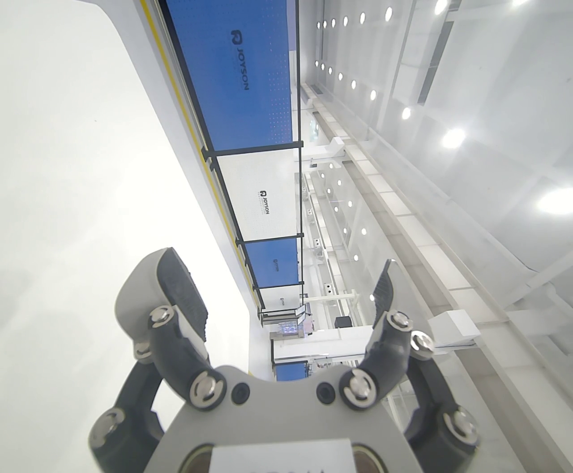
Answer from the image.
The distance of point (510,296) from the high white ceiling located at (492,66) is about 278 cm.
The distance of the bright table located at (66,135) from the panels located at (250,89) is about 221 cm.
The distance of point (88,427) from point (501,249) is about 376 cm.
